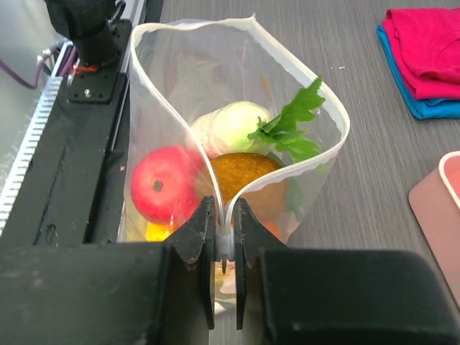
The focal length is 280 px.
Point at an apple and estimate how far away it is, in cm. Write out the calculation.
Pixel: (163, 195)
Endpoints: (160, 223), (171, 146)
Size in pixels = √((171 - 160)² + (223 - 146)²) = 78 px
Actual size ≈ 6.4 cm
Distance from the camera = focal length × actual size / size in pixels = 280 × 6.4 / 78 = 23.0 cm
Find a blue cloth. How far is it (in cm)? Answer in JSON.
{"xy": [436, 108], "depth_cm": 41.9}
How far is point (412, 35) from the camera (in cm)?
47.6
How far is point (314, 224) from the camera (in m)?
0.363
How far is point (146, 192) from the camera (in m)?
0.228
